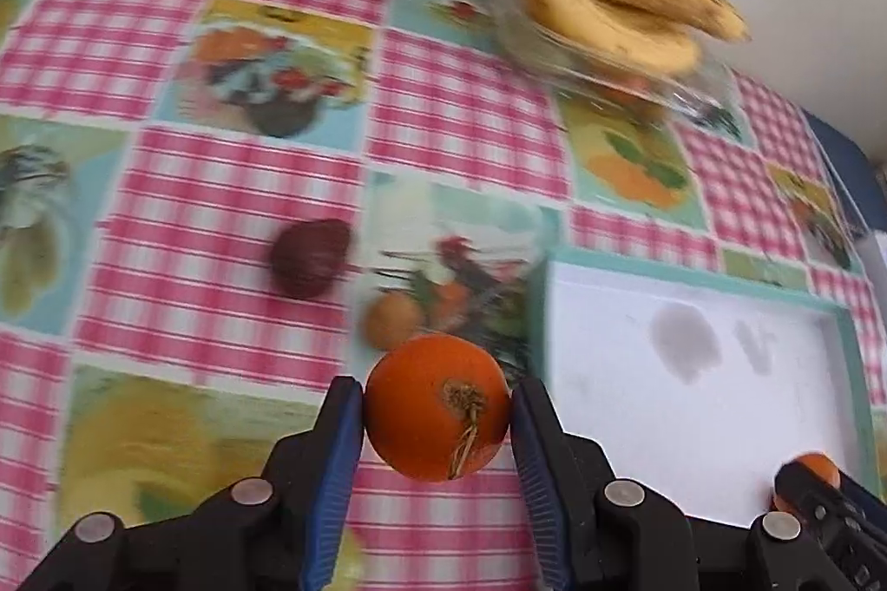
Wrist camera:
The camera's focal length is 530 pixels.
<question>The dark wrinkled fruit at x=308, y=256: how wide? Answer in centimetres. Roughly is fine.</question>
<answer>3 centimetres.</answer>
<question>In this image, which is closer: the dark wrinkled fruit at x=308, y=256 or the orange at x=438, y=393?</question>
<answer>The orange.</answer>
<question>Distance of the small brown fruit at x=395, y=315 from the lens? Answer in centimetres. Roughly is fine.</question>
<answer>23 centimetres.</answer>
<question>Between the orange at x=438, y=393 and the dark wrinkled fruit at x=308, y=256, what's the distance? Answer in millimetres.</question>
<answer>127 millimetres.</answer>
